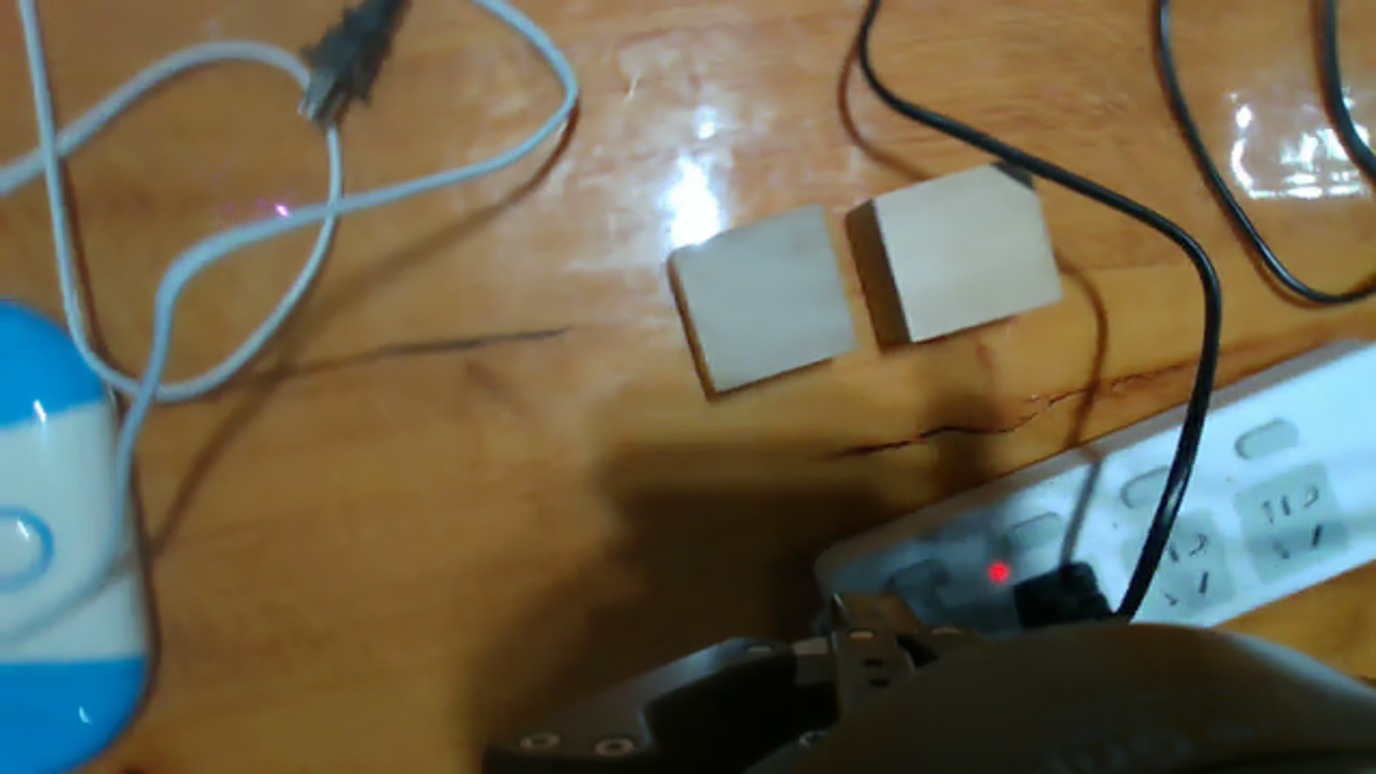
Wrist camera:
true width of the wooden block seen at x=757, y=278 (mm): 50
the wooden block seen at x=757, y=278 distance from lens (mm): 303
